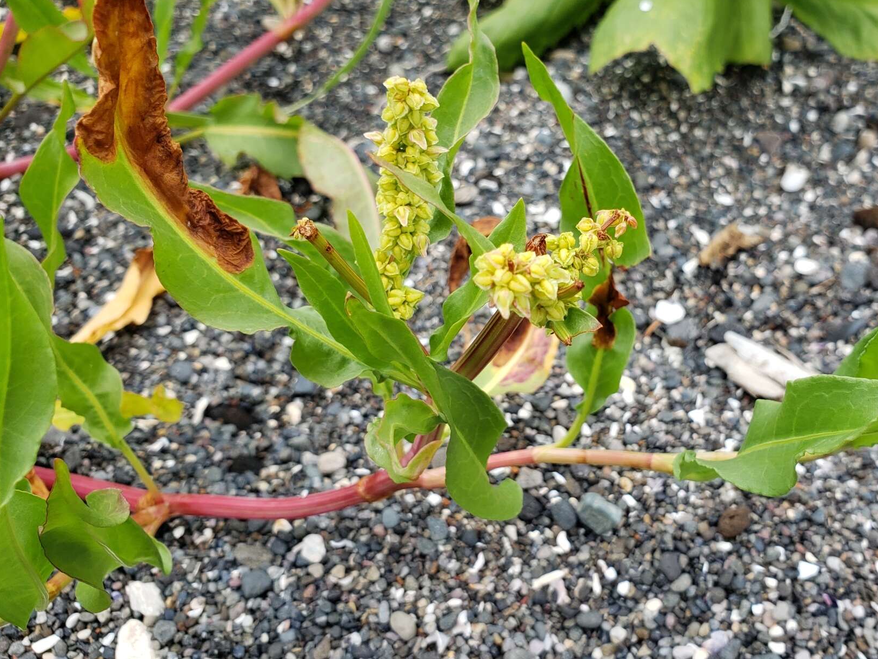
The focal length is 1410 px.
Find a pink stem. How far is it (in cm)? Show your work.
Position in the image: (354, 491)
Edge pixels: (45, 482), (673, 456)
Size in pixels = √((673 − 45)² + (482 − 456)²) = 629 px
Real size ≈ 12.6 cm
Depth = focal length × real size ÷ size in pixels = 1410 × 12.6 ÷ 629 = 28.2 cm
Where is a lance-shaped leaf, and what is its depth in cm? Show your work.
Position in the image: (168, 197)
Edge pixels: (95, 8), (325, 384)
Size in pixels = √((325 − 95)² + (384 − 8)²) = 441 px
Real size ≈ 7.0 cm
Depth = focal length × real size ÷ size in pixels = 1410 × 7.0 ÷ 441 = 22.4 cm
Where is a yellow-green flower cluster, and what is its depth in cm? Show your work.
Position in the image: (393, 196)
Edge pixels: (400, 316), (411, 81)
Size in pixels = √((411 − 400)² + (316 − 81)²) = 235 px
Real size ≈ 3.7 cm
Depth = focal length × real size ÷ size in pixels = 1410 × 3.7 ÷ 235 = 22.2 cm
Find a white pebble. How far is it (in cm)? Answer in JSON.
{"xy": [137, 652], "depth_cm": 27.1}
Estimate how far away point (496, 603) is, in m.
0.285
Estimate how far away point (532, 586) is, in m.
0.289
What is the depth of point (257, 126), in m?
0.364
